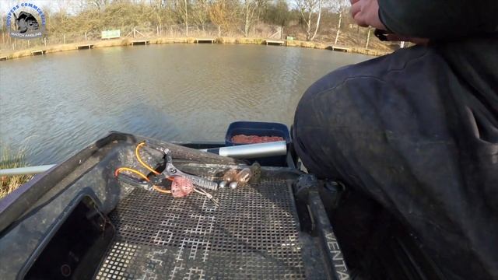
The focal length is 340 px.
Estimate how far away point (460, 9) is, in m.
0.517
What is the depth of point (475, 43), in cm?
53.9
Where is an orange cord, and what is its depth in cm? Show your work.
Location: (142, 176)
Edge pixels: (118, 168), (170, 191)
Size in pixels = sqrt((170 - 118)^2 + (191 - 168)^2) = 57 px
Actual size: about 12.5 cm
Depth = focal length * actual size / size in pixels = 340 * 12.5 / 57 = 74.6 cm
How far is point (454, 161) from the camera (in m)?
0.527
